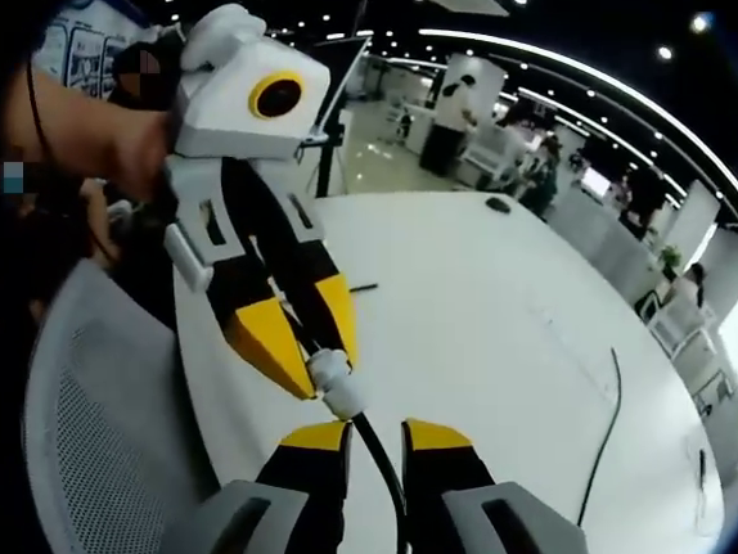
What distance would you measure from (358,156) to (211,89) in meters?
3.540

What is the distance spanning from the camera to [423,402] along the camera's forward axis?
0.972 ft

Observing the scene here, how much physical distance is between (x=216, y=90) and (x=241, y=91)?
0.011 meters

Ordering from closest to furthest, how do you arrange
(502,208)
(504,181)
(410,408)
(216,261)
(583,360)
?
(216,261) < (410,408) < (583,360) < (502,208) < (504,181)

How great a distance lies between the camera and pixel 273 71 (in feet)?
0.279

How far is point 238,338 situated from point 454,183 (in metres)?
3.552

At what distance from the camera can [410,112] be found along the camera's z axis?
361.7cm

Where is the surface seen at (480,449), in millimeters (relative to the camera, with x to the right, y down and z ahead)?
(134, 204, 258)

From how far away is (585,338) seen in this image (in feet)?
1.510

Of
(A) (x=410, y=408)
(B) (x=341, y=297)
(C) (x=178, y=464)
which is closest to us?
(B) (x=341, y=297)

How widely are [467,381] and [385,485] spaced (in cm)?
17.9

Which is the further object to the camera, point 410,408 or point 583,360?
point 583,360

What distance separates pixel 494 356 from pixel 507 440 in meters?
0.135

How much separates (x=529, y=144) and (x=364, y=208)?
327.1 centimetres

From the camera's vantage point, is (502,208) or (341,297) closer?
(341,297)

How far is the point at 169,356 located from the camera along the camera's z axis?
256 millimetres

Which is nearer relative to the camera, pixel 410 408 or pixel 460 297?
pixel 410 408

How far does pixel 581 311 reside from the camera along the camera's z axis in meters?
0.536

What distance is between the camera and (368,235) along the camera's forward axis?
537 mm

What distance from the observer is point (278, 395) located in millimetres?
266

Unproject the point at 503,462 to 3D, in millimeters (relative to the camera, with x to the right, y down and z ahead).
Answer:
(166, 224, 246)

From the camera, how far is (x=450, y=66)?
3.969m

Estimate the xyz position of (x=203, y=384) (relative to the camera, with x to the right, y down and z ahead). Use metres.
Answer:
(-0.185, 0.119, 0.246)
